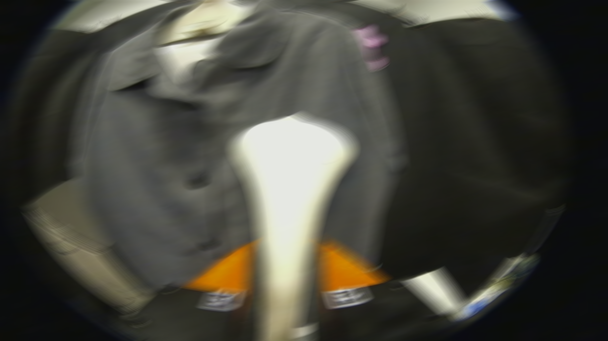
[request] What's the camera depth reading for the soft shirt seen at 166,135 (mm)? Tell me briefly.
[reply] 191 millimetres.
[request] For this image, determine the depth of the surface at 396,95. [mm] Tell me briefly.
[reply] Looks like 1002 millimetres.
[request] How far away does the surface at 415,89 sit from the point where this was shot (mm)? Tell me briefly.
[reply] Roughly 1007 millimetres from the viewpoint.
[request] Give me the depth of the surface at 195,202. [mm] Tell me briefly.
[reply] 212 millimetres, roughly.
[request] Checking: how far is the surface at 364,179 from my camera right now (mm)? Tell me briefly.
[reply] I'd say 225 millimetres.
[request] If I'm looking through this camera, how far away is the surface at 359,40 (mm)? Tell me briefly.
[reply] 207 millimetres from the camera.
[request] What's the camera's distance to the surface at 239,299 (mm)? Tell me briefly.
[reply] Close to 64 millimetres.
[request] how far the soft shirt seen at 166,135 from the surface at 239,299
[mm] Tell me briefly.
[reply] 218 millimetres or so.
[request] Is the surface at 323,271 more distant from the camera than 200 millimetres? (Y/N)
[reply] N
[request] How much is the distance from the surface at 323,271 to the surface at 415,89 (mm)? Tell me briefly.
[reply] About 1322 millimetres, straight-line.
